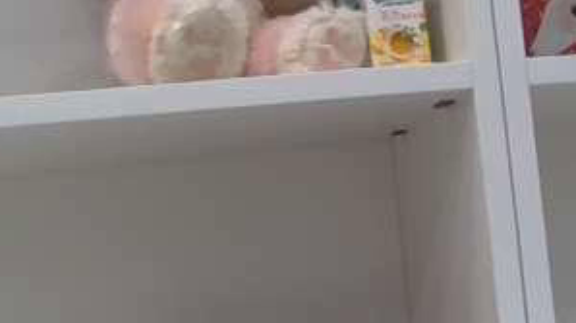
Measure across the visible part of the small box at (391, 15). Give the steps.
True size ≈ 4.0 cm
Edges: (366, 18), (423, 12)
Size in pixels = sqrt((423 - 366)^2 + (18 - 12)^2) = 57 px
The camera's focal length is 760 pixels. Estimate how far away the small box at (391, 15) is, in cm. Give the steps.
Depth = focal length * true size / size in pixels = 760 * 4.0 / 57 = 53.3 cm
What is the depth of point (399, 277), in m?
0.712
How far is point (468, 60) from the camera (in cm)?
48.7
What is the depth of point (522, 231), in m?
0.484
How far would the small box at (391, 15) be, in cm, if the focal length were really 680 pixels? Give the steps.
Depth = focal length * true size / size in pixels = 680 * 4.0 / 57 = 47.7 cm
